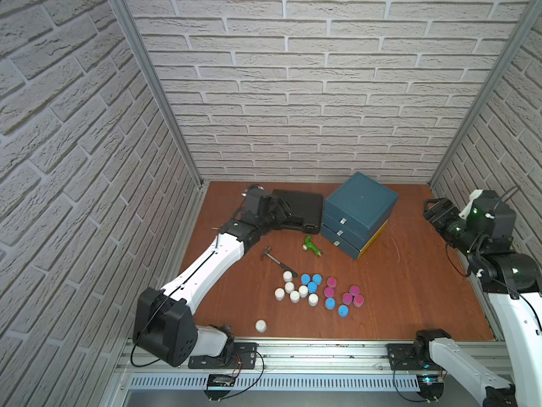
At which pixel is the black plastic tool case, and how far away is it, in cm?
(287, 209), 74.9 cm
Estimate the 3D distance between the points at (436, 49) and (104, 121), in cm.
103.1
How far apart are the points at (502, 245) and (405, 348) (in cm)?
49.0
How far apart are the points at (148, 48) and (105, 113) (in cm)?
30.1
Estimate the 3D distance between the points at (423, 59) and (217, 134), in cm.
83.4
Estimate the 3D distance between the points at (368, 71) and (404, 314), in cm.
85.4
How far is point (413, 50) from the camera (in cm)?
80.8
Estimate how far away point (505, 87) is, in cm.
82.7
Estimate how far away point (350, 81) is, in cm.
89.0
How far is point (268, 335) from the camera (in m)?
0.80
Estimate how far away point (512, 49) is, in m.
0.78
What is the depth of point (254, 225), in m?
0.62
